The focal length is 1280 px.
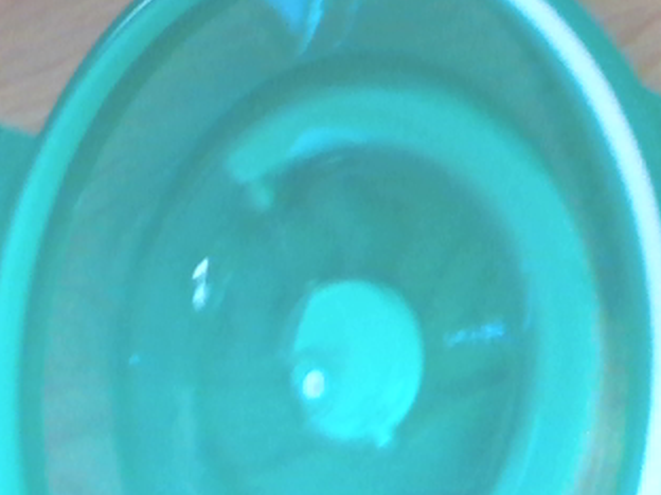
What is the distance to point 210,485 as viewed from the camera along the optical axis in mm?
238

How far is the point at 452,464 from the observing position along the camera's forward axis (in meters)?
0.219

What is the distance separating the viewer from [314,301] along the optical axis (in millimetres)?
242

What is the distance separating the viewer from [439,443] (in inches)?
8.74

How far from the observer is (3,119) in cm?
32.7

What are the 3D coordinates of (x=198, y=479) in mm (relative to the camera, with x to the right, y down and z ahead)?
(-24, 43, 239)

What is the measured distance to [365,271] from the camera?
0.775 ft

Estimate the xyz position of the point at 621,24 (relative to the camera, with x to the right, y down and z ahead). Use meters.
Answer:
(0.051, -0.039, 0.229)

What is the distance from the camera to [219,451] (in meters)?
0.241

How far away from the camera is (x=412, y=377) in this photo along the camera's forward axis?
0.229m

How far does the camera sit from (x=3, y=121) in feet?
1.073
